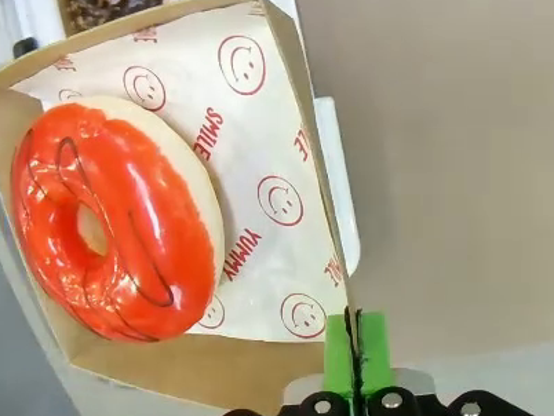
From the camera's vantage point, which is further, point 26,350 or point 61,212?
point 26,350

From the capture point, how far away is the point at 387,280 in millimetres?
484

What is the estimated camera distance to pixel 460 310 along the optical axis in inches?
19.19

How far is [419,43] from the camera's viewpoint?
38.9 cm

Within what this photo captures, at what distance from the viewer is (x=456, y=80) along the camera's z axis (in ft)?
1.30

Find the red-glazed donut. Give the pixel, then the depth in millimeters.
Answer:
(113, 222), 146 millimeters

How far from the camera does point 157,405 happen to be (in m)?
1.87

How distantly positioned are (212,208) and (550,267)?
428 mm

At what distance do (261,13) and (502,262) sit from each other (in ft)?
1.35

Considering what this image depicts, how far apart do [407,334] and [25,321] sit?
5.819 ft

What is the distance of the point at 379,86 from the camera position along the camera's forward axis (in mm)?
408

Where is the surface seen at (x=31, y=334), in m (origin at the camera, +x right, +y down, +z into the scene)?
(-1.010, 0.512, 1.834)

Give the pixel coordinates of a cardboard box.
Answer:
(168, 367)

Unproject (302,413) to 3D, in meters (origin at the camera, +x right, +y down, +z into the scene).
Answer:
(0.005, 0.045, 0.104)

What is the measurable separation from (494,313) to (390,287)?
0.12 metres

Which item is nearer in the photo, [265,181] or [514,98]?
[265,181]

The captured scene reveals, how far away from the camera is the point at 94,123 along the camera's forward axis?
142 millimetres

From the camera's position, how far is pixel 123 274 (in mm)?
152
